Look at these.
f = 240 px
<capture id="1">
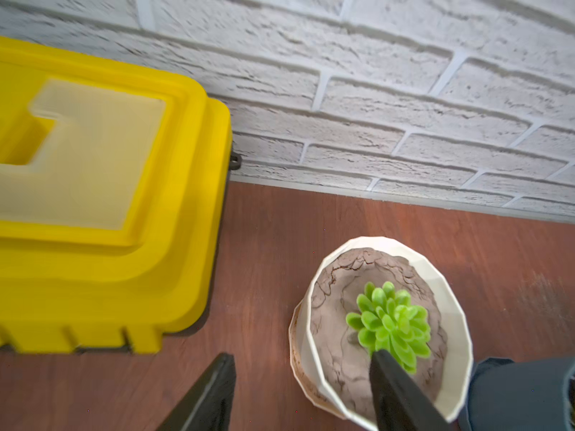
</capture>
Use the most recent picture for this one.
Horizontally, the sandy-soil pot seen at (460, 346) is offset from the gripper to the right.
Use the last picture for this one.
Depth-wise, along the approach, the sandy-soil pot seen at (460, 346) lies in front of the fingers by 78 millimeters.
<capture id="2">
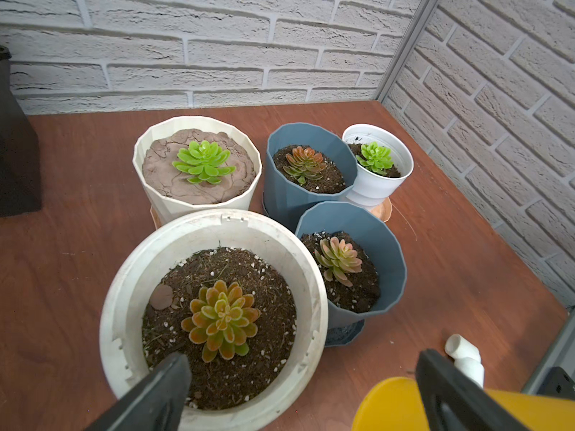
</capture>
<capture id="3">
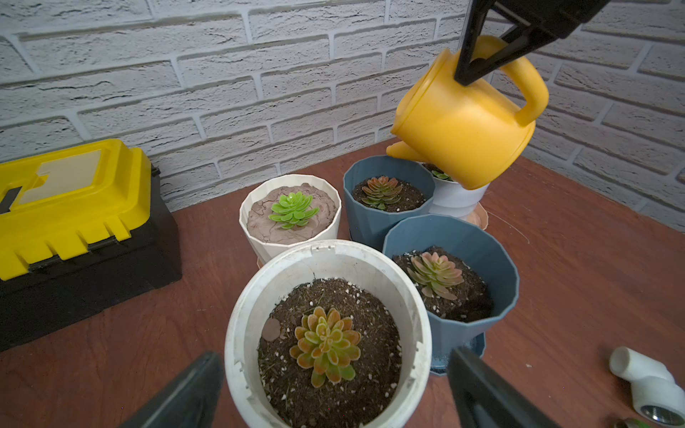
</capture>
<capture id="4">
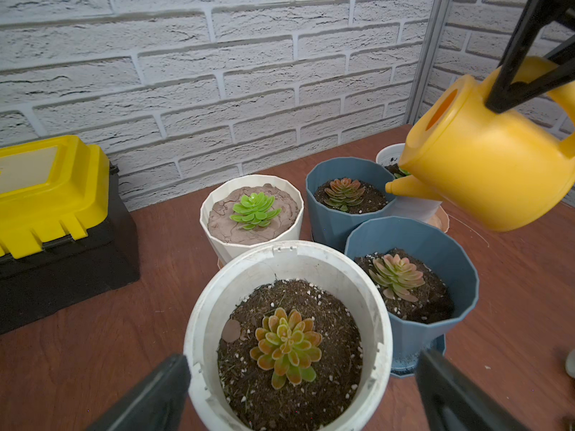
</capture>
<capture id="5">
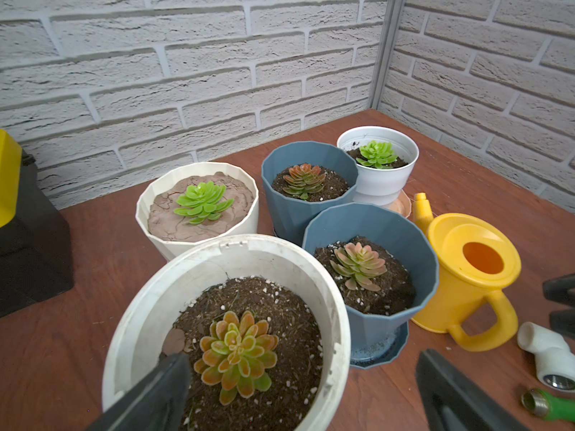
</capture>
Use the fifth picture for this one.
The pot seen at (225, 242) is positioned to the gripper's left.
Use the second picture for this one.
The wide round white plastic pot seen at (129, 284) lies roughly 160 millimeters from the fingertips.
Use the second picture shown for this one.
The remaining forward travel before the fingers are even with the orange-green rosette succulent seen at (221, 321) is 85 millimeters.
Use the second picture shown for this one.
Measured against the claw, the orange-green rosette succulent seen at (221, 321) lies left.
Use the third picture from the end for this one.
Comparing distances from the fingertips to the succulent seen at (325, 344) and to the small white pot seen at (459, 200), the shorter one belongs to the succulent.
